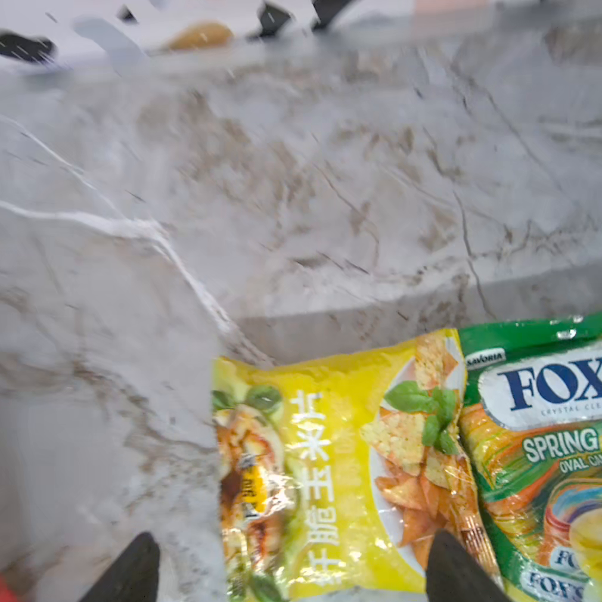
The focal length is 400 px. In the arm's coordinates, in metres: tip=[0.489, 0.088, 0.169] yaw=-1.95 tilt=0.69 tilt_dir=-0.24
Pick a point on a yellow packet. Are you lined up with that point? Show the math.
Yellow packet: pixel (319, 465)
Spot straight below the gripper: (314, 482)
Offset right in the picture ≈ 0.002 m
Offset up in the picture ≈ 0.007 m
Picture right, in the arm's axes = (cos(yaw), sin(yaw)) = (cos(-1.95), sin(-1.95)) = (-0.370, -0.929)
Picture up, in the arm's axes = (-sin(yaw), cos(yaw)) = (0.929, -0.370)
Move = offset right × picture right + offset up × picture up = 0.002 × (-0.370, -0.929) + 0.007 × (0.929, -0.370) = (0.006, -0.004) m
New position = tip + move = (0.489, 0.088) + (0.006, -0.004) = (0.495, 0.084) m
Length of the move = √(0.006² + (-0.004)²) = 0.007 m
Lined up (within 0.02 m)? 0.007 < 0.02, so yes
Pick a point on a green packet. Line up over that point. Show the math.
Green packet: pixel (597, 465)
Spot straight below the gripper: (314, 482)
Offset right in the picture ≈ 0.142 m
Offset up in the picture ≈ 0.007 m
Picture right, in the arm's axes = (cos(yaw), sin(yaw)) = (cos(-1.95), sin(-1.95)) = (-0.370, -0.929)
Picture up, in the arm's axes = (-sin(yaw), cos(yaw)) = (0.929, -0.370)
Move = offset right × picture right + offset up × picture up = 0.142 × (-0.370, -0.929) + 0.007 × (0.929, -0.370) = (-0.046, -0.135) m
New position = tip + move = (0.489, 0.088) + (-0.046, -0.135) = (0.443, -0.047) m
Length of the move = √((-0.046)² + (-0.135)²) = 0.143 m
Already lined up (within 0.02 m)? 0.143 ≥ 0.02, so no
